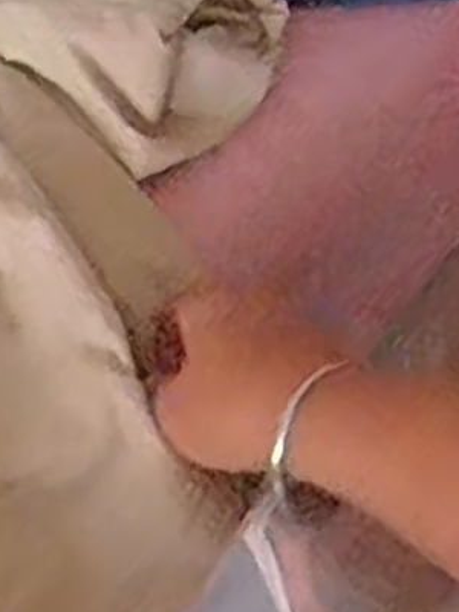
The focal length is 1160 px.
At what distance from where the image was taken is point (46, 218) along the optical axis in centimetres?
50.9

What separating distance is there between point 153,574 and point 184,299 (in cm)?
11.9

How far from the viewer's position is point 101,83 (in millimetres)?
523

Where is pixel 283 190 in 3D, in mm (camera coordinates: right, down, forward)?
(27, -57, 568)

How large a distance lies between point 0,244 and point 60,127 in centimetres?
7.0

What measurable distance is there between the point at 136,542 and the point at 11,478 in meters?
0.06

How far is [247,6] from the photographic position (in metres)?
0.57

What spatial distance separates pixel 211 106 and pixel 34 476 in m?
0.19

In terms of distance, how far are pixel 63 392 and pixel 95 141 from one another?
0.12 metres

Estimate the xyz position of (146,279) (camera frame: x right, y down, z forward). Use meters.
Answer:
(-0.038, -0.013, 0.540)

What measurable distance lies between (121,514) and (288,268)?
0.470 ft

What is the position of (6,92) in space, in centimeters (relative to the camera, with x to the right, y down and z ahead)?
(-10.4, -10.0, 54.1)

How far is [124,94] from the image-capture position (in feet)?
1.73

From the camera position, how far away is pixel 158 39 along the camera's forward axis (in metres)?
0.51

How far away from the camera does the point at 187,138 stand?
55.0 cm

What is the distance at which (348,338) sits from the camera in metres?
0.56

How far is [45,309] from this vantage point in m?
0.50

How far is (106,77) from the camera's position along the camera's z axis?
1.718 ft
